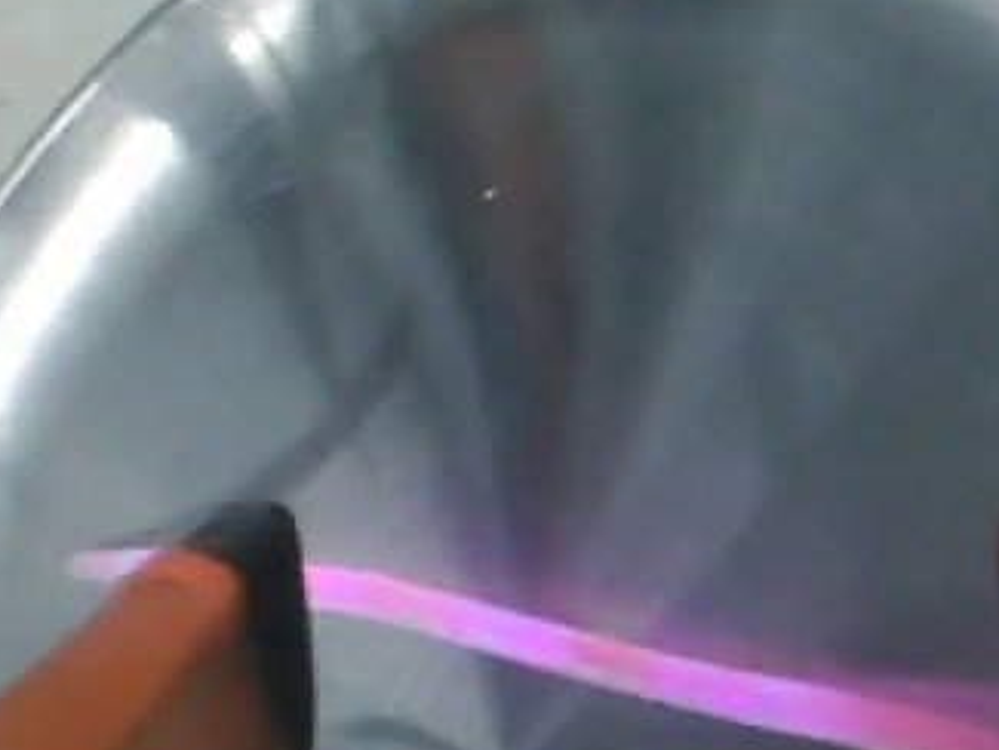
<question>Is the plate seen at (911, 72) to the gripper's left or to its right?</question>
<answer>Right, that's it.</answer>
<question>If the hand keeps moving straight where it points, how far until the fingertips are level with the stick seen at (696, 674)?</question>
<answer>3.8 cm along the approach axis.</answer>
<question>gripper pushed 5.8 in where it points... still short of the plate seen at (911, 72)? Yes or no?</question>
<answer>no</answer>
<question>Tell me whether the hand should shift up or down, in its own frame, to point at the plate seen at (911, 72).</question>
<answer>Go up.</answer>
